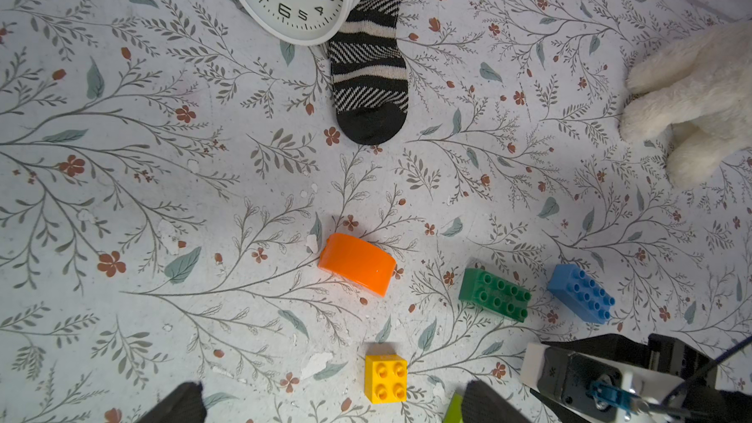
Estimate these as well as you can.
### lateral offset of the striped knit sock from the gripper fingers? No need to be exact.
Best guess: 1 inch right.

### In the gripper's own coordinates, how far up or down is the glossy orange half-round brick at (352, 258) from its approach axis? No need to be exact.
It's 1 inch down.

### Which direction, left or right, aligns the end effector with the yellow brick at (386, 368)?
I'd say right.

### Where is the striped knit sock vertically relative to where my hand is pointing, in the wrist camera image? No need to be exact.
Moving 4 inches up aligns it.

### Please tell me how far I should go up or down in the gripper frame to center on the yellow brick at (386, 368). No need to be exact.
Shift 4 inches down.

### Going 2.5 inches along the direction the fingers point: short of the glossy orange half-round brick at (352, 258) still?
yes

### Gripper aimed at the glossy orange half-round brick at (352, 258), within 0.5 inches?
no

